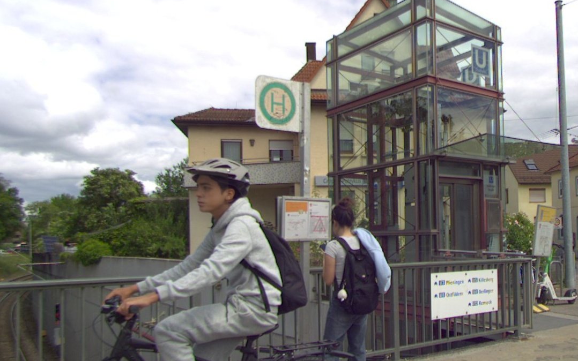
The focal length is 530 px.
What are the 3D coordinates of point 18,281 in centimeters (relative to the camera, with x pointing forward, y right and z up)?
(369, -170, -64)

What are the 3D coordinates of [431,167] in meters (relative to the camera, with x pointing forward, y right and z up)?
(8.19, 2.27, 0.20)

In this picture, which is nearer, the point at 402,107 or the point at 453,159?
the point at 453,159

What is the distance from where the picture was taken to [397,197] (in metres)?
11.5

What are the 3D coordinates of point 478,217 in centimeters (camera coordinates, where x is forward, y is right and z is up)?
(885, 330, -61)

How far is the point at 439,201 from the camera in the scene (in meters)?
10.0

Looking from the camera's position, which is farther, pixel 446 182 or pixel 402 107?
pixel 402 107

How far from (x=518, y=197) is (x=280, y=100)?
50279 millimetres

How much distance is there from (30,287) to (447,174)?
6.43m

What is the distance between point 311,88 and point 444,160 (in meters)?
4.68

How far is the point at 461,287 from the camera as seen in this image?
5.78 meters

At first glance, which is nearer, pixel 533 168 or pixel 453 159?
pixel 453 159

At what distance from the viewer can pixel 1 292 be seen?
3.68 metres

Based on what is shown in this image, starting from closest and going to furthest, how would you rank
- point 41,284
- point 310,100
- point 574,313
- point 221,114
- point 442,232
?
point 41,284, point 310,100, point 574,313, point 442,232, point 221,114

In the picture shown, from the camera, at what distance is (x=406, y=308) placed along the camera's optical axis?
8556 mm

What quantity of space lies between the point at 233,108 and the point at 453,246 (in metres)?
23.7

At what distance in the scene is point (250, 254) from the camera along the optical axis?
8.14 feet

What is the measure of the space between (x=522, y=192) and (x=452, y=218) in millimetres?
45215

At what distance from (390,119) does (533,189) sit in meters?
45.3

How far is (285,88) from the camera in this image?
4.40m

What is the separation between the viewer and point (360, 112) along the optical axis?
11161 millimetres

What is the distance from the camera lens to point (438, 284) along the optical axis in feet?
18.5

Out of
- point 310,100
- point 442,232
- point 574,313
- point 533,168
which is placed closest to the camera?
point 310,100
